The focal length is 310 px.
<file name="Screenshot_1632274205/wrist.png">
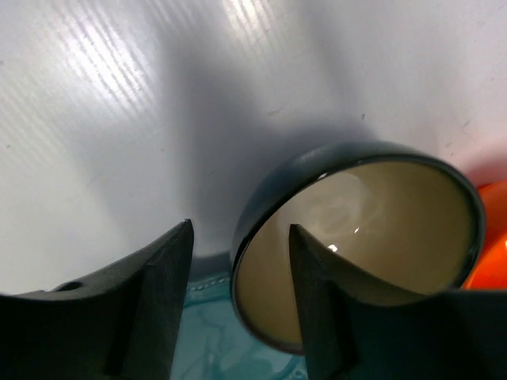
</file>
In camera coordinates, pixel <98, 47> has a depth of 140 millimetres.
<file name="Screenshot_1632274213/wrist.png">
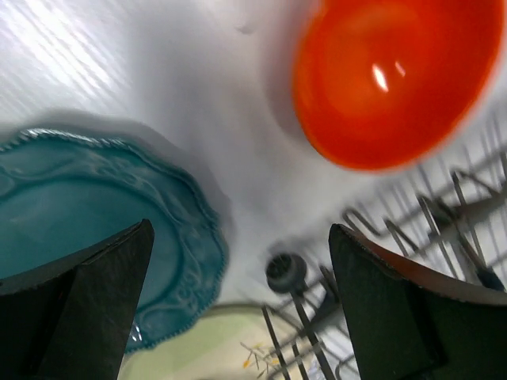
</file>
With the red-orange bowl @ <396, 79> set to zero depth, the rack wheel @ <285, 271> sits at 52 millimetres.
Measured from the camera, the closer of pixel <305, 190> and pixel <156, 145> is pixel <156, 145>.
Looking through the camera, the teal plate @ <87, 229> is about 215 millimetres away.
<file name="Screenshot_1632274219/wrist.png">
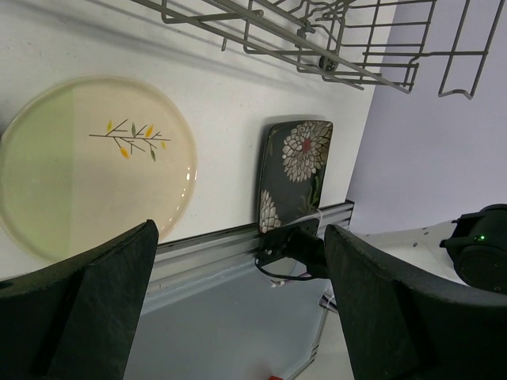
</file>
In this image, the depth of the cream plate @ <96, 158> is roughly 314 millimetres.
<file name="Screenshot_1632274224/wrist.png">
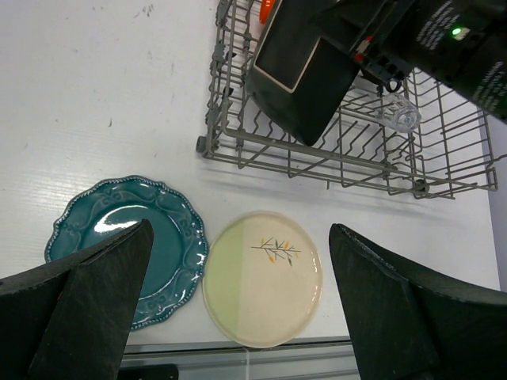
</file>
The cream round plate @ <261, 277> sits 498 millimetres from the camera.
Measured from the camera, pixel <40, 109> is 429 millimetres away.
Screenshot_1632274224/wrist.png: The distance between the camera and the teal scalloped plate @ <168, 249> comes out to 450 millimetres.
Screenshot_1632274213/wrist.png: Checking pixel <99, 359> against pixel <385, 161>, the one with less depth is pixel <99, 359>.
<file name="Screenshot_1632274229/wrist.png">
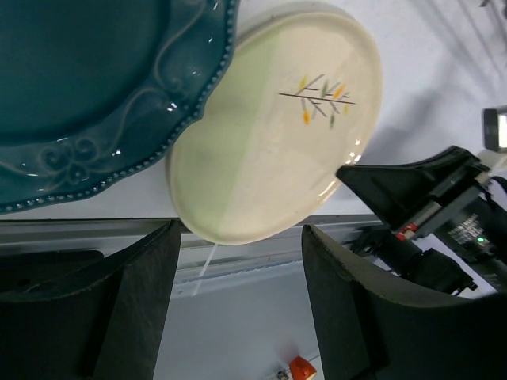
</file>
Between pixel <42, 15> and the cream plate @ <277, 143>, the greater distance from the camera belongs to the cream plate @ <277, 143>.
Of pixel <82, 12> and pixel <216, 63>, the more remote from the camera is pixel <216, 63>.
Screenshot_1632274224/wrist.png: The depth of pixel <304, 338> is 512 millimetres.
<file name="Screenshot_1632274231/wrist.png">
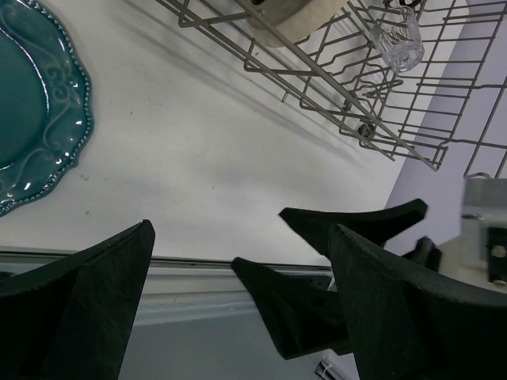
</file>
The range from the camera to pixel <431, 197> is 769 millimetres.
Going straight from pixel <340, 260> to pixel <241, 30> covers 335 millimetres.
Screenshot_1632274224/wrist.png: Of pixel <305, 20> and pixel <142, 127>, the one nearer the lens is pixel <305, 20>.
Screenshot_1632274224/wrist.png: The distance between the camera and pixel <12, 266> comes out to 382 millimetres.
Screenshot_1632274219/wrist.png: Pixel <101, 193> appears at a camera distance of 329 millimetres.
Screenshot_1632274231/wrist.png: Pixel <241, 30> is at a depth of 374 millimetres.
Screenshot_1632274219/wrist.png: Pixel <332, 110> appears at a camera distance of 630 millimetres.
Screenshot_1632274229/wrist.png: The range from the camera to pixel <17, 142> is 148 millimetres.
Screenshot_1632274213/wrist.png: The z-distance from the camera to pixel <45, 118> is 180 millimetres.
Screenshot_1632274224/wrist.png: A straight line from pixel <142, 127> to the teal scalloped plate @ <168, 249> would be 192 millimetres long.
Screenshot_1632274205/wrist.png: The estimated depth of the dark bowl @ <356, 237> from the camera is 208 millimetres.
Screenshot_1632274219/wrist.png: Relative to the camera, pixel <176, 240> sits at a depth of 436 millimetres.
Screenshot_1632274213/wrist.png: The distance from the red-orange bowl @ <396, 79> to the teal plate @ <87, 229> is 225 millimetres.
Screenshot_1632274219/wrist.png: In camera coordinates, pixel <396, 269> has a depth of 89 millimetres.
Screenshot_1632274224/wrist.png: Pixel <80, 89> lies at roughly 454 millimetres from the camera.
